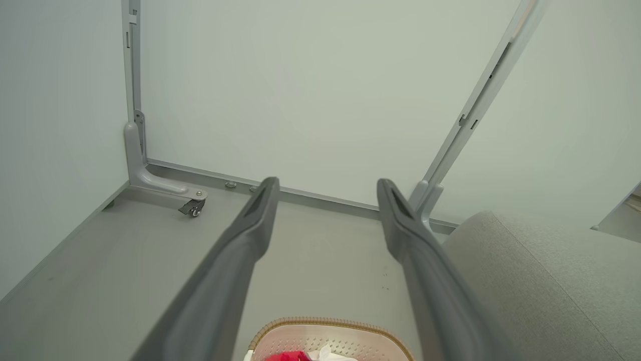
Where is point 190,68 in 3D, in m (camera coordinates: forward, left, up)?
(0.660, 0.354, 0.283)

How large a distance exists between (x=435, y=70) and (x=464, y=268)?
21.71 inches

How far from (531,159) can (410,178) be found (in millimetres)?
452

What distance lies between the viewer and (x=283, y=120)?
0.753 m

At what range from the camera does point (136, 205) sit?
2.358ft

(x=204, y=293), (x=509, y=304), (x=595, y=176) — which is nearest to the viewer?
(x=204, y=293)

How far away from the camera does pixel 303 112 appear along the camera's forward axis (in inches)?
29.36

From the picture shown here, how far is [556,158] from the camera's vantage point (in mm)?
884

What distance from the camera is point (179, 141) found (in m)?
0.762

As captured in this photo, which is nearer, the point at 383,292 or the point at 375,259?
the point at 383,292

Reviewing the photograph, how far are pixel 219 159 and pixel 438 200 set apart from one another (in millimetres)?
821

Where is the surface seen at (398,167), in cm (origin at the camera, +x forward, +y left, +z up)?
(86.8, -27.8, 1.9)

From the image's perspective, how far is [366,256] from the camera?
816mm

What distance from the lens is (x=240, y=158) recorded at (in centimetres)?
80.9

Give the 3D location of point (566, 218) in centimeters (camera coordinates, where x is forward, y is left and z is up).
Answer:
(104.4, -109.2, -20.1)

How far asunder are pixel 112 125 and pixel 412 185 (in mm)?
909

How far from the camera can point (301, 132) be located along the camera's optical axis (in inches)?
30.62

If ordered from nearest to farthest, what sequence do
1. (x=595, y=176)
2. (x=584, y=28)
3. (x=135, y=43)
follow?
(x=135, y=43), (x=584, y=28), (x=595, y=176)

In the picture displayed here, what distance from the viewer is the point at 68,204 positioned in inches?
18.48

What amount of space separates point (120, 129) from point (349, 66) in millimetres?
607

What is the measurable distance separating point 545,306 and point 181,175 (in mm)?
1025

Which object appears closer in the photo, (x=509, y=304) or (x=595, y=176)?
(x=509, y=304)

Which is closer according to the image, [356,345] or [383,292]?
[356,345]
